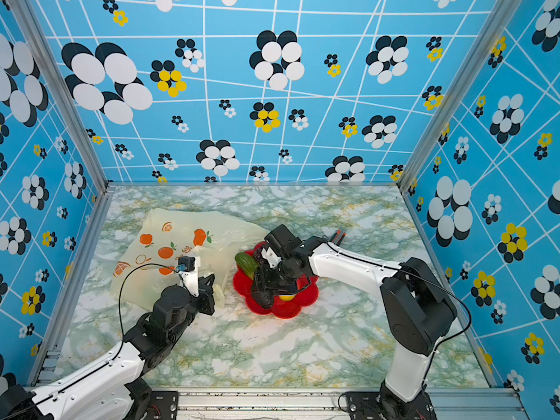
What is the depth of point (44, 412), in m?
0.436
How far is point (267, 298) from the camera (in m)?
0.884
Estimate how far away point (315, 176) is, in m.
1.255
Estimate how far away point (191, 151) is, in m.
1.165
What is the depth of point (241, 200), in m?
1.185
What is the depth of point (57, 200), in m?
0.964
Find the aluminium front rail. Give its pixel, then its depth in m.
(180, 414), 0.752 m
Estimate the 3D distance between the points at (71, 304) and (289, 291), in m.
0.656
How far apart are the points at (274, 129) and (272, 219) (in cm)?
31.6
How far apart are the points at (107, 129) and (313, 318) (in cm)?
90.7
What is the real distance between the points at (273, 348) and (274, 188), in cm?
59.7
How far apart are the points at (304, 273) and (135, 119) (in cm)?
75.5
